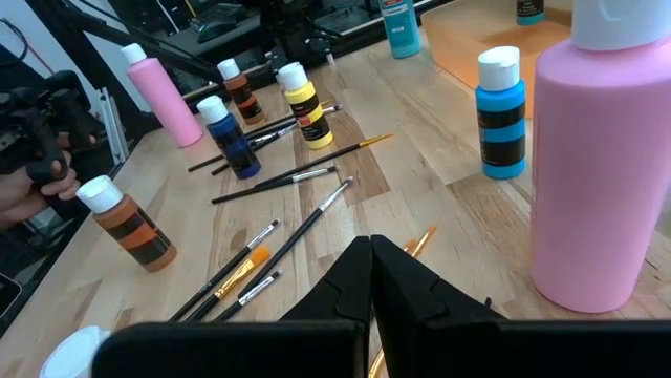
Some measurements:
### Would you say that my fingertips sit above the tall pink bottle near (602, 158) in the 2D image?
No.

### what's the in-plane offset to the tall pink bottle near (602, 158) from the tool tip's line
Just 8.8 centimeters right and 2.2 centimeters up.

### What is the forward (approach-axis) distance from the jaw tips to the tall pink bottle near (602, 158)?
2.8 centimeters ahead.

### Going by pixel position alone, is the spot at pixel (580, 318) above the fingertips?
No.

